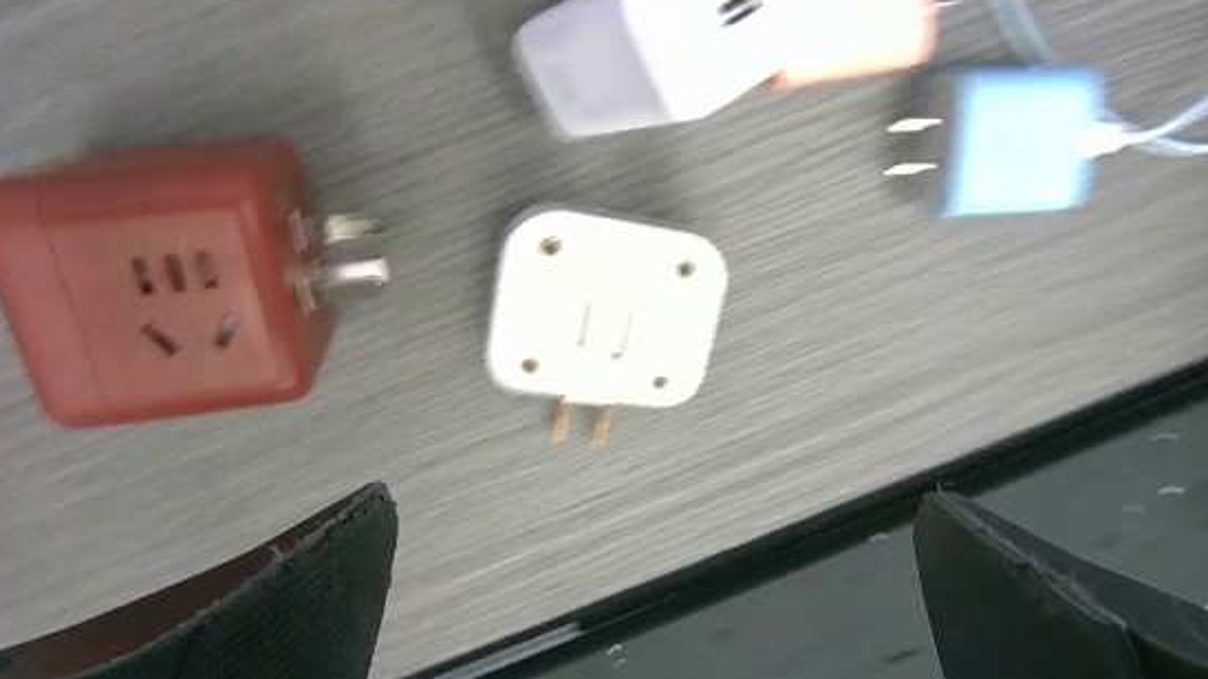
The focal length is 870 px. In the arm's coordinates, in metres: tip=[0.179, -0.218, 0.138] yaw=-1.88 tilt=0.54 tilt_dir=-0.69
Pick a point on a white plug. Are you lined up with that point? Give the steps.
White plug: pixel (605, 316)
Spot straight below the gripper: (581, 318)
Offset right in the image ≈ 0.007 m
Offset up in the image ≈ 0.001 m
Image right, in the arm's axes = (cos(yaw), sin(yaw)) = (cos(-1.88), sin(-1.88)) = (-0.304, -0.953)
Image up, in the arm's axes = (-sin(yaw), cos(yaw)) = (0.953, -0.304)
Move = offset right * image right + offset up * image up = 0.007 * (-0.304, -0.953) + 0.001 * (0.953, -0.304) = (-0.001, -0.007) m
Goal = tip + move = (0.179, -0.218) + (-0.001, -0.007) = (0.178, -0.225) m
Length of the move = sqrt((-0.001)^2 + (-0.007)^2) = 0.007 m
Lined up (within 0.02 m)? 0.007 < 0.02, so yes
